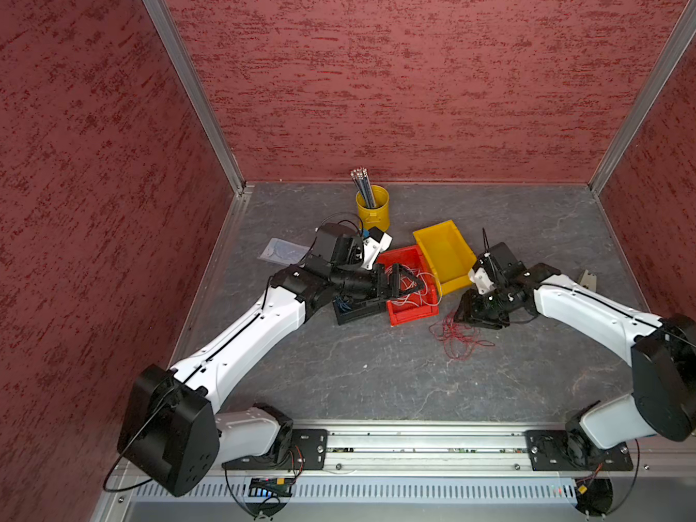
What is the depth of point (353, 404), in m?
0.81
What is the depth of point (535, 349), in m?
0.90
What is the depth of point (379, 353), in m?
0.89
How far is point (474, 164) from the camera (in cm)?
120.9
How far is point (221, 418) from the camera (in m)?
0.54
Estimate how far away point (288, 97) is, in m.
1.02
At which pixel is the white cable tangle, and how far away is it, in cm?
(423, 346), 89.5 cm
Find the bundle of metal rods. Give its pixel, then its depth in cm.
(360, 175), 101.1 cm
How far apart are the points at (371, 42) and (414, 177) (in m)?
0.48
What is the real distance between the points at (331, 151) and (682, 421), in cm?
101.8
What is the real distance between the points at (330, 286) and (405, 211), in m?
0.59
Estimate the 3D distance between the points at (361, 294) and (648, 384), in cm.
44.4
